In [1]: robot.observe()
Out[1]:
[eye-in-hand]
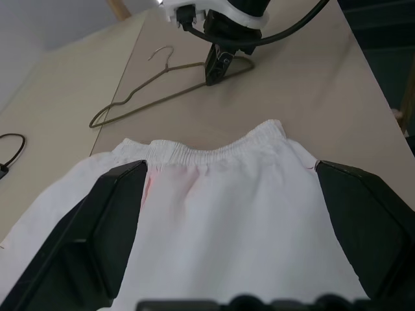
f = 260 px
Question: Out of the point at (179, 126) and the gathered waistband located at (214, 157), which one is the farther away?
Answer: the point at (179, 126)

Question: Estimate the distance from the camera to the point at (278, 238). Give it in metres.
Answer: 0.203 m

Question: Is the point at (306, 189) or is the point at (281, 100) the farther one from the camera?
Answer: the point at (281, 100)

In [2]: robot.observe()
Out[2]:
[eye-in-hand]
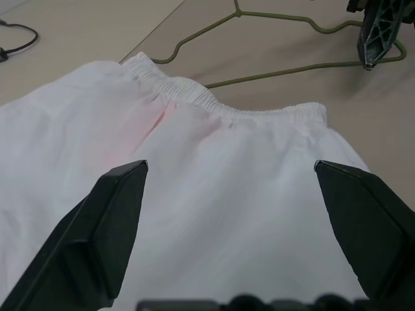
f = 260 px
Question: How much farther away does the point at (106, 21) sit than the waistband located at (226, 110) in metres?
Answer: 0.237 m

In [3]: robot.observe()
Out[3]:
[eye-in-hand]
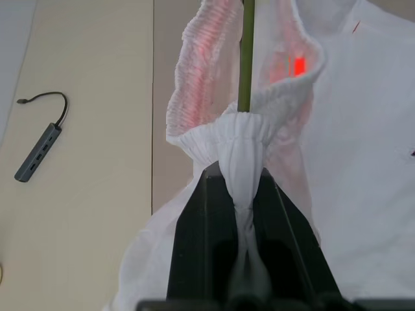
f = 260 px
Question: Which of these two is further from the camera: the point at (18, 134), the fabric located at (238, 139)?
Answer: the point at (18, 134)

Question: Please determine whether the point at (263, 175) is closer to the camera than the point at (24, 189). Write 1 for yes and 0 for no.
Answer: 1

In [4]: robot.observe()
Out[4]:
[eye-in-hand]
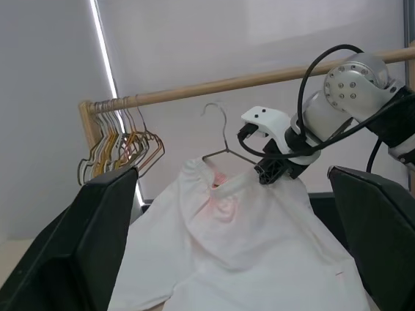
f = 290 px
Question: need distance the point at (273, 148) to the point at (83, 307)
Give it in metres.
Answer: 0.384 m

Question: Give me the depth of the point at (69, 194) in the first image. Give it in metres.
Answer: 0.313 m

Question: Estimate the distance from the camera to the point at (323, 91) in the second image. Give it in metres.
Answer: 0.280 m

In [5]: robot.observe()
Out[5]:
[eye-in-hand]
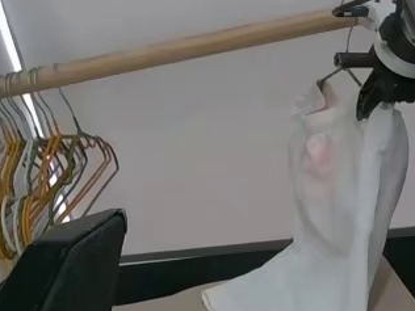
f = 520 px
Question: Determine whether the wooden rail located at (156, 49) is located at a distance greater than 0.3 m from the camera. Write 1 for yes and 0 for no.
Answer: 1

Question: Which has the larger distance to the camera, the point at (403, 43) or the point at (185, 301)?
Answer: the point at (185, 301)

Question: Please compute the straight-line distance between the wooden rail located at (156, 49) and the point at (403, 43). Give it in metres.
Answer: 0.349 m

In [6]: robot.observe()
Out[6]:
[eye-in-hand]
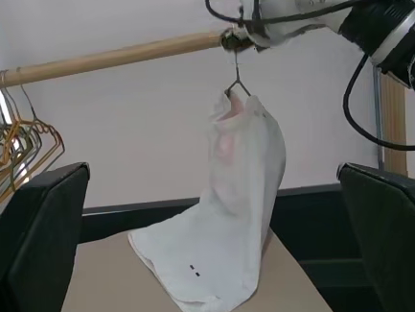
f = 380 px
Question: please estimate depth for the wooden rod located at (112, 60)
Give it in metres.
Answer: 0.676 m

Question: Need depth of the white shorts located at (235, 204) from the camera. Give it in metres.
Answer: 0.598 m

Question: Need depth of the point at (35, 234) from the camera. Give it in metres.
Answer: 0.066 m

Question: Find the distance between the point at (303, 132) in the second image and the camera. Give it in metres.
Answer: 0.223 m

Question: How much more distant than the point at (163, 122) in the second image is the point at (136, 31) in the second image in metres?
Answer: 0.195 m

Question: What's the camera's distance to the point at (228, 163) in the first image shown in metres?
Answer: 0.255 m

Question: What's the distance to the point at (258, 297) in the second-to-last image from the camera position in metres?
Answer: 0.626 m

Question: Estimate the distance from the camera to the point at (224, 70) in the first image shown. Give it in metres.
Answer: 0.339 m

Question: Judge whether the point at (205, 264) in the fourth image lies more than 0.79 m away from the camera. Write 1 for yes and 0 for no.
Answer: 0

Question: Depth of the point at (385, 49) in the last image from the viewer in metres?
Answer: 0.345 m

